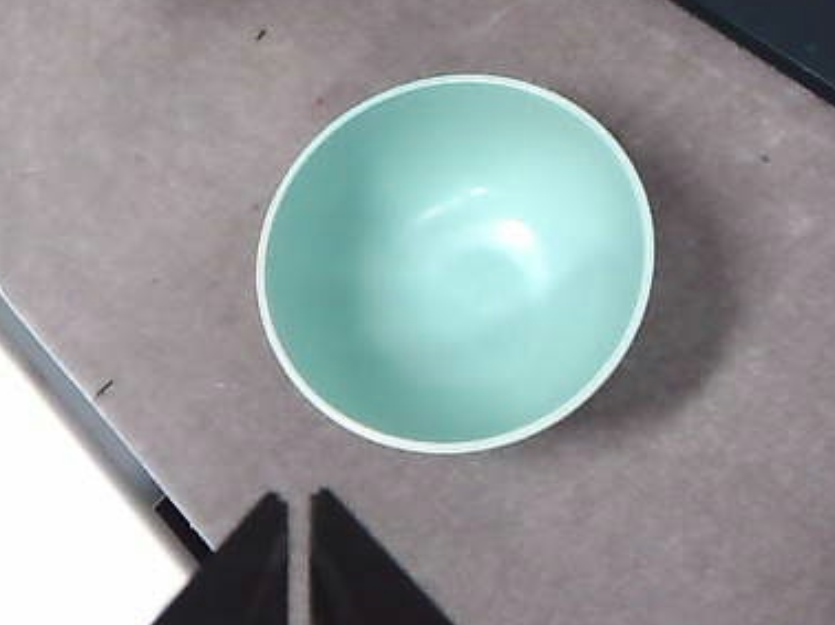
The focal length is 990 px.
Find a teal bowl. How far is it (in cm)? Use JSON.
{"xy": [456, 255], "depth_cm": 35.6}
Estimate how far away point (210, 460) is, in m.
0.363
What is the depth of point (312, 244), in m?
0.347
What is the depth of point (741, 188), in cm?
33.3
